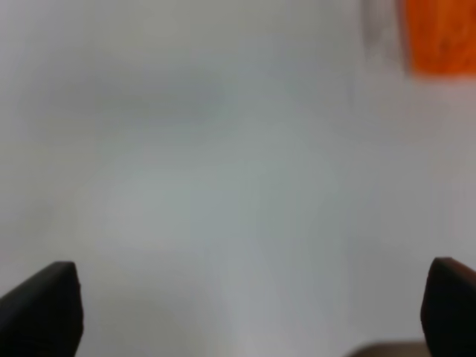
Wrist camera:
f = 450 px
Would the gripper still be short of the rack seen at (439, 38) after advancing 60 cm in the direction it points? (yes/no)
No.
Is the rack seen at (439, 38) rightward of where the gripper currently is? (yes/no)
Yes.
